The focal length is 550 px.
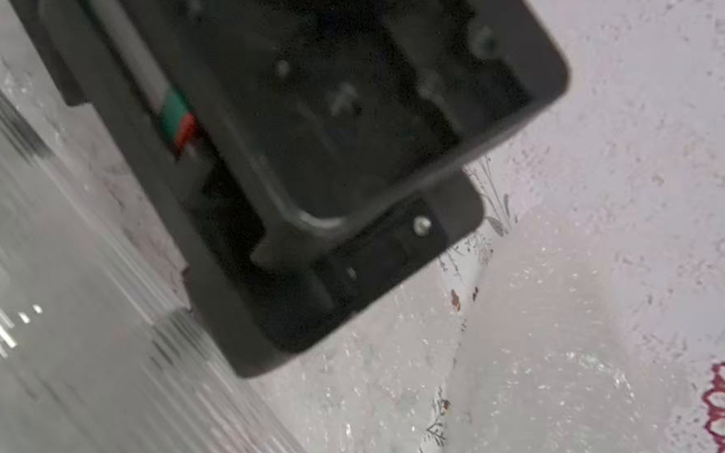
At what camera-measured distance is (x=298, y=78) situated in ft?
0.276

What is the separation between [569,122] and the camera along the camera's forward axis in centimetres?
57.7

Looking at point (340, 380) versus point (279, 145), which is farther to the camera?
point (340, 380)

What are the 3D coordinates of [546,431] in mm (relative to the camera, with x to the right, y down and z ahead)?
(92, 101, 301)

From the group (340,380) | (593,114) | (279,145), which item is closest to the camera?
(279,145)

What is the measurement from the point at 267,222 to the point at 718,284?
0.552 m

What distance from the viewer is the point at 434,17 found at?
0.091m

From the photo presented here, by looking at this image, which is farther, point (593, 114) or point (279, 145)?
point (593, 114)

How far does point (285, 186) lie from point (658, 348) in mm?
564

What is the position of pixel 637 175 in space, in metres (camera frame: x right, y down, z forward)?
(0.229, -0.034, 0.556)

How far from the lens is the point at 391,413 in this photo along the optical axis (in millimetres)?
302

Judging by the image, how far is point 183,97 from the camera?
0.267ft

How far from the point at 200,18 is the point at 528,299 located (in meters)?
0.343

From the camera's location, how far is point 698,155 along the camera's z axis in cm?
53.7

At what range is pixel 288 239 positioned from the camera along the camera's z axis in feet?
0.258

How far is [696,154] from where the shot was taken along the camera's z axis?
53.8cm

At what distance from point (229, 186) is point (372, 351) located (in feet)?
0.764

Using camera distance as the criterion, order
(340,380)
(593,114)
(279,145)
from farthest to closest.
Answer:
(593,114) > (340,380) > (279,145)

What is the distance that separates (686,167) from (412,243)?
0.507 meters

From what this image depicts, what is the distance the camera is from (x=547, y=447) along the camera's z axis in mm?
293

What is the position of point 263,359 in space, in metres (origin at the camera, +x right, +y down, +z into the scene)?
(-0.016, 0.020, 0.087)
